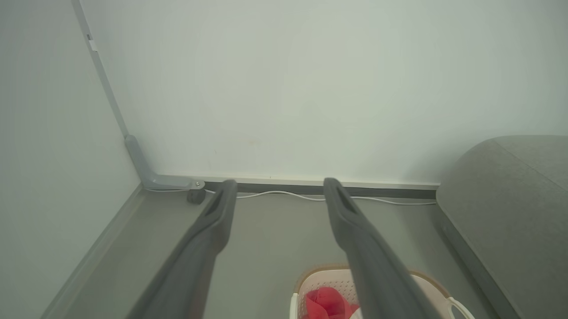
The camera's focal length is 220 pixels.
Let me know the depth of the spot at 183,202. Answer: about 29in
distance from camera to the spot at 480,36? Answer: about 19in
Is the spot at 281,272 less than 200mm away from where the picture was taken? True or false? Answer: false
